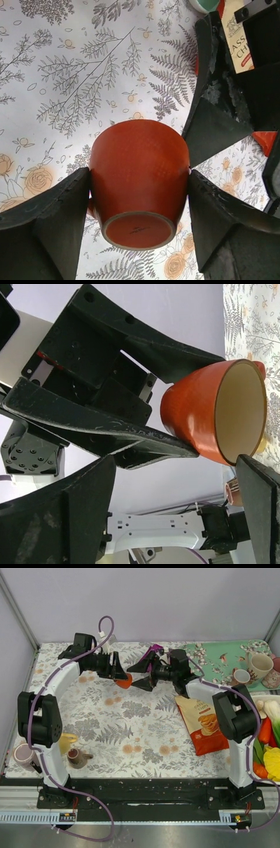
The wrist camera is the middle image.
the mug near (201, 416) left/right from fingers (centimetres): right 1.4
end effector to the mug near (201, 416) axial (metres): 0.009
